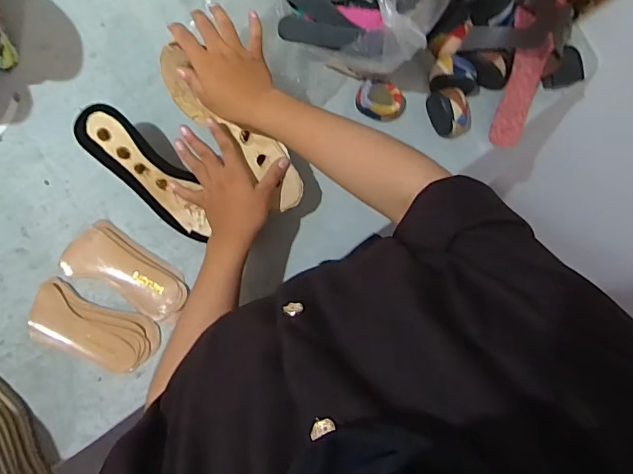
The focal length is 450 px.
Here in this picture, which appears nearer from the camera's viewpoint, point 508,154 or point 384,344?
point 384,344

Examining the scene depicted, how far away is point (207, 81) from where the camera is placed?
0.507 meters

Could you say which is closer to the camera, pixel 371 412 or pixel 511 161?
pixel 371 412

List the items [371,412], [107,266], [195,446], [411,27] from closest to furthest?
1. [371,412]
2. [195,446]
3. [411,27]
4. [107,266]

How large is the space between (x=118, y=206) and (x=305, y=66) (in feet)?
1.091

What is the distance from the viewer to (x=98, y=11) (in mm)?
641

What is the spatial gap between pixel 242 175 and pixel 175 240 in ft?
0.552

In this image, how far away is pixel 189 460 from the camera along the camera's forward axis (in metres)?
0.273

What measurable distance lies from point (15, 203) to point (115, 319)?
21.7 centimetres

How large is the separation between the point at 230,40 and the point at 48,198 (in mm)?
348

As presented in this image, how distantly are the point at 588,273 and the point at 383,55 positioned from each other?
2.532ft

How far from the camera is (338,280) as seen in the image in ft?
1.210

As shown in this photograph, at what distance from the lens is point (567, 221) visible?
1.029 meters

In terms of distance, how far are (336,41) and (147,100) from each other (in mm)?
280

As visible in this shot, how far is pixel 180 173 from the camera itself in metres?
0.605

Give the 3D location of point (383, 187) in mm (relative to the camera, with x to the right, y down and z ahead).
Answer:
(62, -45, 418)

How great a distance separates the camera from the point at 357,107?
0.659 metres

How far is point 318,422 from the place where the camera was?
9.73 inches

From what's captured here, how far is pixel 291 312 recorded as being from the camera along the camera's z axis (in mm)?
331

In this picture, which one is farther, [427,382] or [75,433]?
[75,433]

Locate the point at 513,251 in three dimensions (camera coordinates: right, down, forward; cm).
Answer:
(14.1, 1.0, 32.5)

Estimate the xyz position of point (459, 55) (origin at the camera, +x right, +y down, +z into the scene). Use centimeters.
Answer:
(19.8, -25.3, 63.3)

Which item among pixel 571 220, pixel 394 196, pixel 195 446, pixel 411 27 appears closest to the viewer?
pixel 195 446
